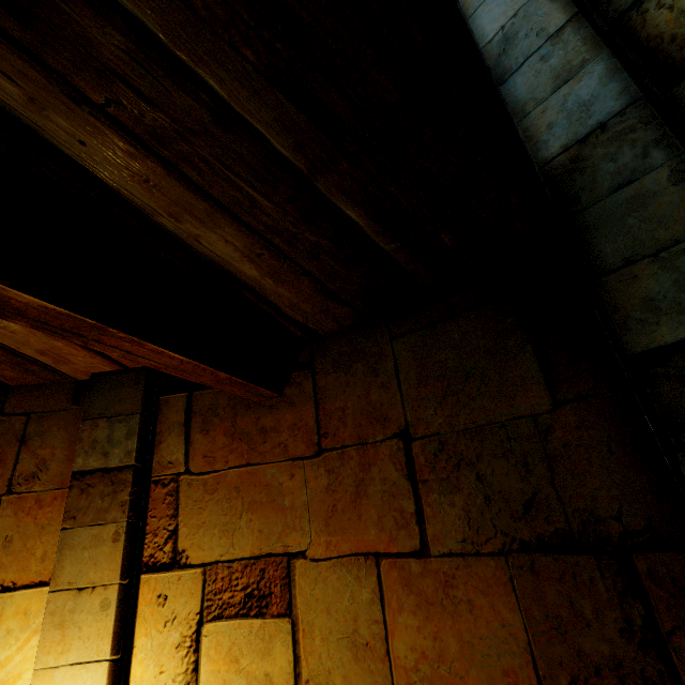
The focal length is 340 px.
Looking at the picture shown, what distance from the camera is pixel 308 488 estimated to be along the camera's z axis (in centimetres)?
229

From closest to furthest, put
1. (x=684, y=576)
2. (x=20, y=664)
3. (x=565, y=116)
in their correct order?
(x=684, y=576) → (x=565, y=116) → (x=20, y=664)

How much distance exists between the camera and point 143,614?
87.7 inches

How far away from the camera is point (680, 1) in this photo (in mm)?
1594

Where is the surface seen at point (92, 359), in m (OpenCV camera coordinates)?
(-1.88, 0.12, 2.57)

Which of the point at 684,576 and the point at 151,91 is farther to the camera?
the point at 684,576

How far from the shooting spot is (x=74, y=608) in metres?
2.16

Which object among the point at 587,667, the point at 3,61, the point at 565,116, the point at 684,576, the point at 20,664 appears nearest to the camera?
the point at 3,61

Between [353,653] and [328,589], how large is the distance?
1.05 feet

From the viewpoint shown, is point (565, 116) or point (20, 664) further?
point (20, 664)

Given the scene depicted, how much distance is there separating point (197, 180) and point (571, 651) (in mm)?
2419

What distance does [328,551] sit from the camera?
2.10 m

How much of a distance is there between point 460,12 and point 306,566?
2.63 meters

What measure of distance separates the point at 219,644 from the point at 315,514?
0.95 m

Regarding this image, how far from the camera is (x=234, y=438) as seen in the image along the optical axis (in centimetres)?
259

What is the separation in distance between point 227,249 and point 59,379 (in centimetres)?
228

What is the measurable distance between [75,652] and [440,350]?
9.41 ft

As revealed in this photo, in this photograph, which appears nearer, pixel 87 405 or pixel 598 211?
pixel 598 211

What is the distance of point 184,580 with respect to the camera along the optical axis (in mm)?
2273

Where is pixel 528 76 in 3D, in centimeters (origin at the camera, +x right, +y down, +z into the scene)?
(109, -156, 201)

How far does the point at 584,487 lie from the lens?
4.99 ft

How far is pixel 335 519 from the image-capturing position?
2146 millimetres

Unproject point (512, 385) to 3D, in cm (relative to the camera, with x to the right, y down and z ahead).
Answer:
(90, 23, 182)
